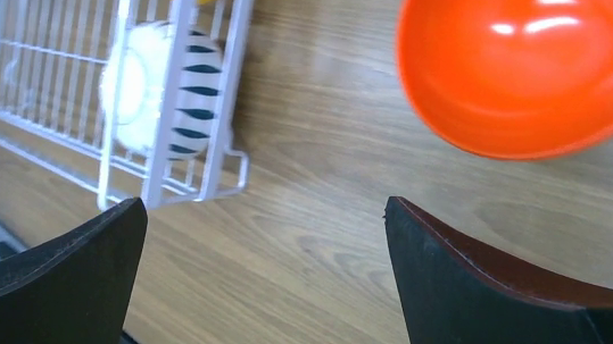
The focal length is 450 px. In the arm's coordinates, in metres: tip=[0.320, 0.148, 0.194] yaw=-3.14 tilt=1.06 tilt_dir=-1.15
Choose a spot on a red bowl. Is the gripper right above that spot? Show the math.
Red bowl: at (529, 22)
Going straight down, the gripper lands at: (430, 188)
Gap right in the picture ≈ 0.070 m
Gap up in the picture ≈ 0.076 m
Picture right, in the arm's axes = (cos(yaw), sin(yaw)) = (cos(-3.14), sin(-3.14)) = (-1.000, -0.002)
Picture up, in the arm's axes = (-sin(yaw), cos(yaw)) = (0.002, -1.000)
Move = gap right × picture right + gap up × picture up = 0.070 × (-1.000, -0.002) + 0.076 × (0.002, -1.000) = (-0.070, -0.076) m
Goal = tip + move = (0.320, 0.148) + (-0.070, -0.076) = (0.250, 0.072) m
Distance to move = √((-0.070)² + (-0.076)²) = 0.103 m
Lined up (within 0.02 m)? 0.103 ≥ 0.02, so no
